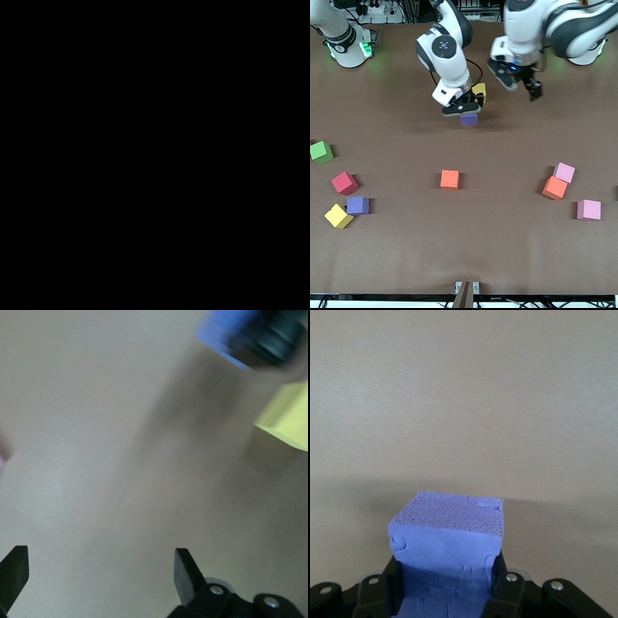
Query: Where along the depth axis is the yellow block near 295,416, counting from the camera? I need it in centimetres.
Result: 27.3
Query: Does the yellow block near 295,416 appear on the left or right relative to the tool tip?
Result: right
